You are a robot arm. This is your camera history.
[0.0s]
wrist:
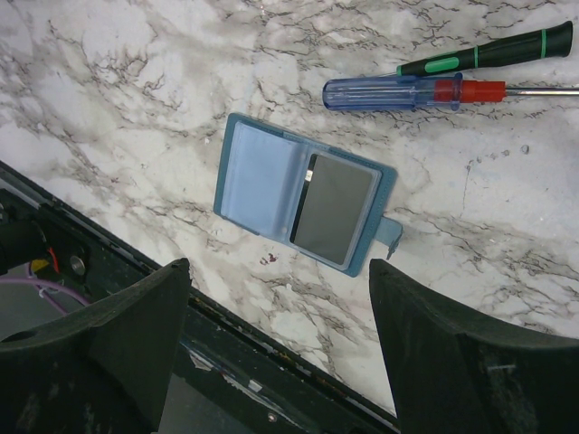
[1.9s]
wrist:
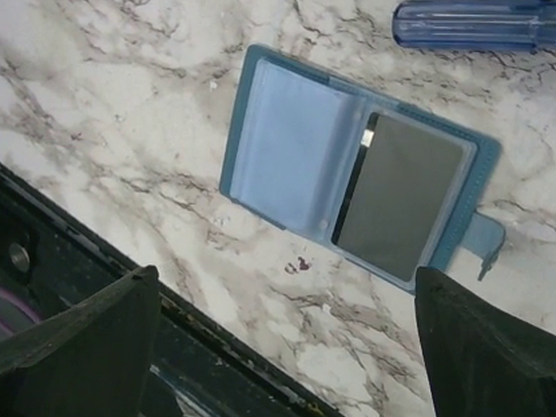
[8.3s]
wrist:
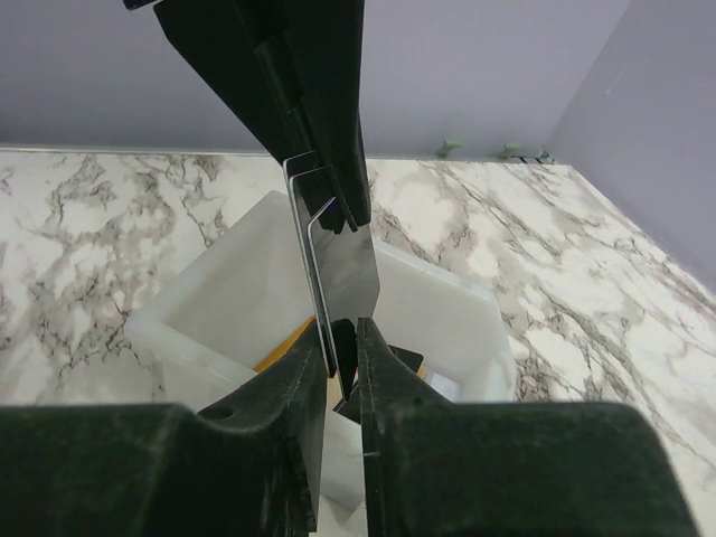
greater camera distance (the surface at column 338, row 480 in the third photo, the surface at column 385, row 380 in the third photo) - the surface at column 338, row 480 in the third photo
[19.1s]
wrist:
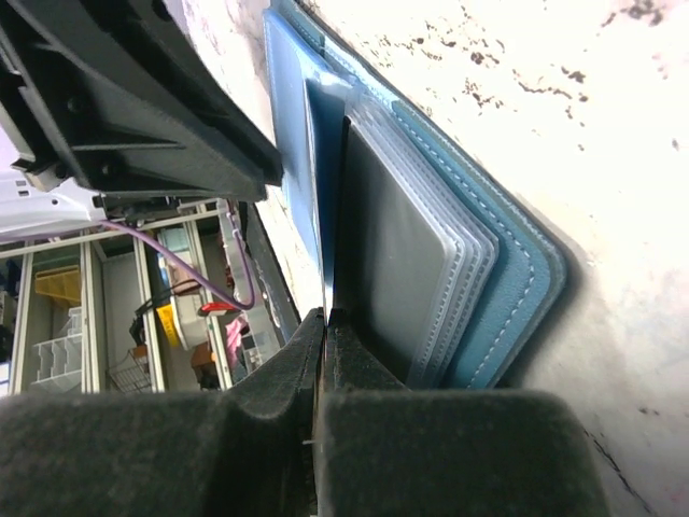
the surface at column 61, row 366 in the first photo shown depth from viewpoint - 6.6 cm
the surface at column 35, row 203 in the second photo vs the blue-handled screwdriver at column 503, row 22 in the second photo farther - the surface at column 35, row 203 in the second photo
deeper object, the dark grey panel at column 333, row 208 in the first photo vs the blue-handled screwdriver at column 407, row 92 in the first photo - the dark grey panel
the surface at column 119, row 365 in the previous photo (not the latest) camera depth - 24.3 cm
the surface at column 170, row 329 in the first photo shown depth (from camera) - 12.3 cm
